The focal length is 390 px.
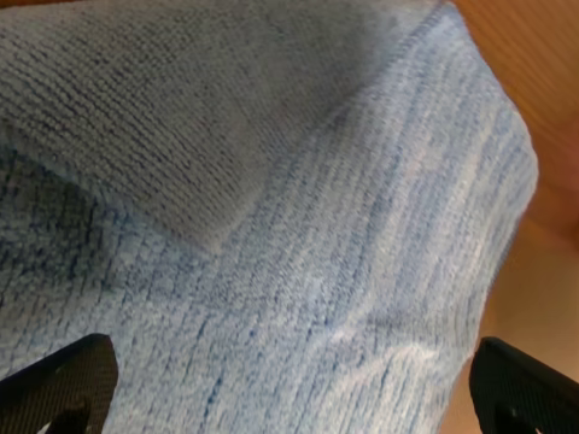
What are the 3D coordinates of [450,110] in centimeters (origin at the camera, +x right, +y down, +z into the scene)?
(8.1, -5.4, 19.6)

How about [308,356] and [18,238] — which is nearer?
[18,238]

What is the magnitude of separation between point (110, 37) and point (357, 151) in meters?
0.100

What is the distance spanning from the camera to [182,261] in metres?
0.130

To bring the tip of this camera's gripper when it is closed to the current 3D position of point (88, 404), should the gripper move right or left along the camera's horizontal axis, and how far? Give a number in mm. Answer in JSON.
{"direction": "left", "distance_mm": 43}

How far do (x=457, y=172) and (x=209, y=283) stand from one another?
0.481ft

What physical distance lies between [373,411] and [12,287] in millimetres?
186

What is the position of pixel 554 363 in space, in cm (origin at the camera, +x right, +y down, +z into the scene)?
(26.9, 14.9, 39.3)

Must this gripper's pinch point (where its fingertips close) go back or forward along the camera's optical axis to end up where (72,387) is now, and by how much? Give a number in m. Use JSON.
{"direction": "back", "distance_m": 0.017}

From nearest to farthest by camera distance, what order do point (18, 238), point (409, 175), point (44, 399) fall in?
point (44, 399), point (18, 238), point (409, 175)

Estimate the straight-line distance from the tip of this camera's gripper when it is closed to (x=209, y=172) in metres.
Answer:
0.065

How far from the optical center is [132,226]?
11.8 centimetres

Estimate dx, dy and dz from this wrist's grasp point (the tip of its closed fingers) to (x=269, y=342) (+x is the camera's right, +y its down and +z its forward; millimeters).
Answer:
(-7, 17, 63)

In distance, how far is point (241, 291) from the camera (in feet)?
0.476

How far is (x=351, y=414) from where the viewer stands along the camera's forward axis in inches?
8.00

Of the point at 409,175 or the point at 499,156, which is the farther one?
the point at 499,156

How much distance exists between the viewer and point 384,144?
0.173m

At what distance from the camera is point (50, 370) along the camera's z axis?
0.072m

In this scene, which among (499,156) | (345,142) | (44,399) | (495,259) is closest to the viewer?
(44,399)

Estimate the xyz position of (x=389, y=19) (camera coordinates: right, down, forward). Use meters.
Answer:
(0.042, -0.083, 0.164)

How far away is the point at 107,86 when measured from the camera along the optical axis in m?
0.105

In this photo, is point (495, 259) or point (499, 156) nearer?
point (499, 156)

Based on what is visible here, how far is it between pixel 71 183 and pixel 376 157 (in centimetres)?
11.9

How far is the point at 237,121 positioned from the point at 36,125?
0.058 meters

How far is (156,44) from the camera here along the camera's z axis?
0.367 feet

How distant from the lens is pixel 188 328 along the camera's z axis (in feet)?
0.446

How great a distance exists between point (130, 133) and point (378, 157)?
0.104 m
